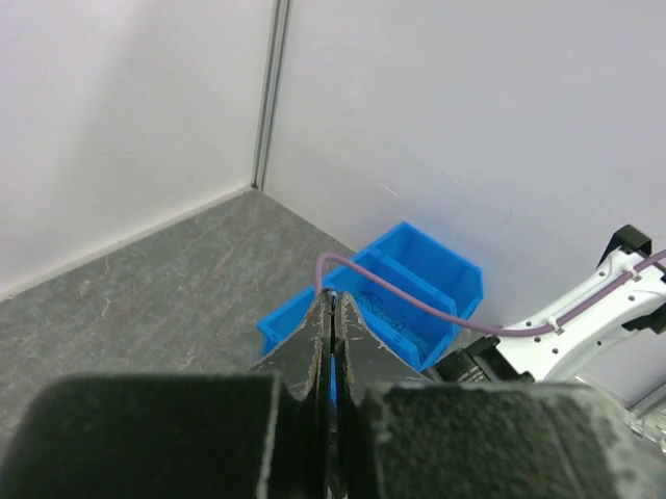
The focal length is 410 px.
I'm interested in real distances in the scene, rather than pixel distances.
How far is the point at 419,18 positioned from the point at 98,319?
2.548 feet

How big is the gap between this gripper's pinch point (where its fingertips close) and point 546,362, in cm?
31.6

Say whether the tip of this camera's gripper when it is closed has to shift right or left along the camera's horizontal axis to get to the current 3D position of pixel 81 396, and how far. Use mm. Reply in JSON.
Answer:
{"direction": "left", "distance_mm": 18}

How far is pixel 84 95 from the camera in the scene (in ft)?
2.106

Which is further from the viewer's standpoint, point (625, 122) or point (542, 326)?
point (625, 122)

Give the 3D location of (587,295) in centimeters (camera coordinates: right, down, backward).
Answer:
(24.7, 4.5, -40.3)

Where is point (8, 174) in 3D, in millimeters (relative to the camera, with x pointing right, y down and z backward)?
(-499, -115, -609)

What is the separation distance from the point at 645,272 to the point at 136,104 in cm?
79.4

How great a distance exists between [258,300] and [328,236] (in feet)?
0.926

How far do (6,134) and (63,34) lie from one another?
16.6 centimetres

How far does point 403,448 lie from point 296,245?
93.0 cm

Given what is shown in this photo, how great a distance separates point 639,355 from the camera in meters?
0.769

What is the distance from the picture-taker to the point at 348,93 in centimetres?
87.9

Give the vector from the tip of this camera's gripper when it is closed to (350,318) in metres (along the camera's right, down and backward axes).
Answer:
(0.005, 0.000, 0.032)

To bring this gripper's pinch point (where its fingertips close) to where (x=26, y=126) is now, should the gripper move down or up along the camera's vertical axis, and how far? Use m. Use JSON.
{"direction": "up", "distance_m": 0.204}

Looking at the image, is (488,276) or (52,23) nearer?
(52,23)

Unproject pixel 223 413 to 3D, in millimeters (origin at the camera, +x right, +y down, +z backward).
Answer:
(-9, 13, -32)

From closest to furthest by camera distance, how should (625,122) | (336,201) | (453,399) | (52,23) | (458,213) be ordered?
(453,399)
(52,23)
(625,122)
(458,213)
(336,201)

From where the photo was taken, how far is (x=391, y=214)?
0.948 metres

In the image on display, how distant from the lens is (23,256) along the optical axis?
27.18 inches

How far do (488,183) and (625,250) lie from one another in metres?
0.398

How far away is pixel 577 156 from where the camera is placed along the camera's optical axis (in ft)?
2.270

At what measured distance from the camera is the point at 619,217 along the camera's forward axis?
695 mm

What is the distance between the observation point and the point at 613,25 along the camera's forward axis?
59.6cm

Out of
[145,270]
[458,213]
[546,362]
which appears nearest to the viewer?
[546,362]

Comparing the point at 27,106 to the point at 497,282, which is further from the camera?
the point at 497,282

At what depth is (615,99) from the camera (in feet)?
2.066
